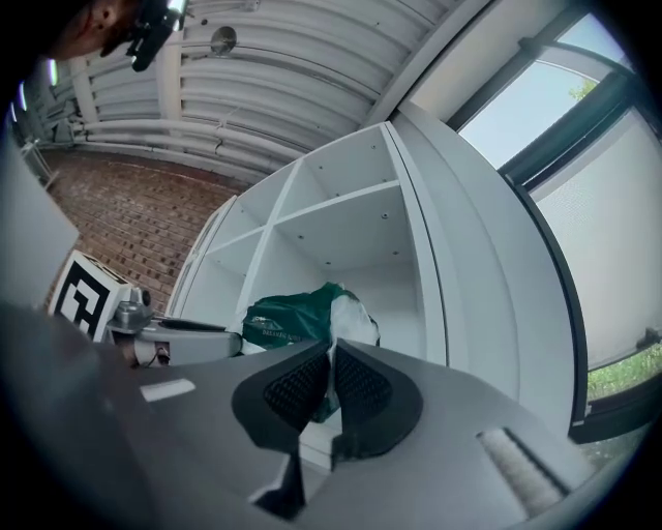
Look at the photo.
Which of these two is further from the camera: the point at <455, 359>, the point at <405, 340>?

point at <405, 340>

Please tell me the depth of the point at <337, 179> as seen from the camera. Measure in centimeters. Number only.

51.3

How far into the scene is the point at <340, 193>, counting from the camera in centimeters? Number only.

56.3

